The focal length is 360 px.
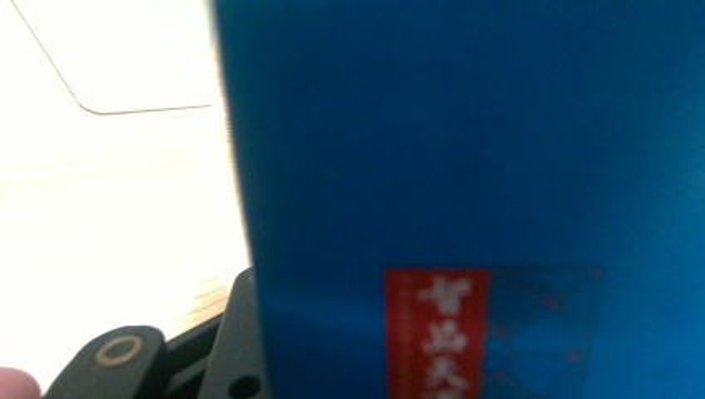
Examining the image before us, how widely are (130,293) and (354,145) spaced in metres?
0.17

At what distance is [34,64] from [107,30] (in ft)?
0.20

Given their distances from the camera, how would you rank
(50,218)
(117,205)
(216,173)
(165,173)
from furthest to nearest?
(216,173) > (165,173) > (117,205) > (50,218)

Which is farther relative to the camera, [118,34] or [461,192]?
[118,34]

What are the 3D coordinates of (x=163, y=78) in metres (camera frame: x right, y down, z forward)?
(-0.135, -0.086, 0.258)

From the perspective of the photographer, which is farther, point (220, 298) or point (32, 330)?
point (220, 298)

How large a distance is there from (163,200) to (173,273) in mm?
46

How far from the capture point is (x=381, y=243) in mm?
45

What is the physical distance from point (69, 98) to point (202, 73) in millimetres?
98

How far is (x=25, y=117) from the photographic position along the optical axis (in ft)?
0.62

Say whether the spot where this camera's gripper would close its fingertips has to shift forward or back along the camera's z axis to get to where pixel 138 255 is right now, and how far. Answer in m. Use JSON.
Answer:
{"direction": "forward", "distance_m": 0.069}

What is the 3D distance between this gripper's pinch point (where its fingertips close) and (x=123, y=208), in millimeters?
153

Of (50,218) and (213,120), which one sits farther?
(213,120)

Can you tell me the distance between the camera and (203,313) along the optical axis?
0.604 ft

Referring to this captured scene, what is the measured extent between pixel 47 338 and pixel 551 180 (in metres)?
0.19

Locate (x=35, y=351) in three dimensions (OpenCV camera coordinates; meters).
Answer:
(-0.123, 0.060, 0.139)

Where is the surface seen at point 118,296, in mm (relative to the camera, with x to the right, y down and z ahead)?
(-108, 46, 166)

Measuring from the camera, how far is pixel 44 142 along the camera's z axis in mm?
186

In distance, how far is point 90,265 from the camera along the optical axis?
0.545 ft

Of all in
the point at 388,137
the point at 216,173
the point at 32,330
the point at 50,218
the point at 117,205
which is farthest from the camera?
the point at 216,173

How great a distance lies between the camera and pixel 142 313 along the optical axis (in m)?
0.17

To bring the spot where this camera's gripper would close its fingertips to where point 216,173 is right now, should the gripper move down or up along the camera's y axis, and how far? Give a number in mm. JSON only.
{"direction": "up", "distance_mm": 23}

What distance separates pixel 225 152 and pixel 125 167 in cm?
6.8

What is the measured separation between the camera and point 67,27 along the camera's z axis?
9.19 inches

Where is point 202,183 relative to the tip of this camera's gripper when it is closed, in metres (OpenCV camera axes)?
(-0.106, -0.016, 0.116)

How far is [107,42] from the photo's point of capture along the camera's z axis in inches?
9.69

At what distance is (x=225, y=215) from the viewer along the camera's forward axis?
22.6cm
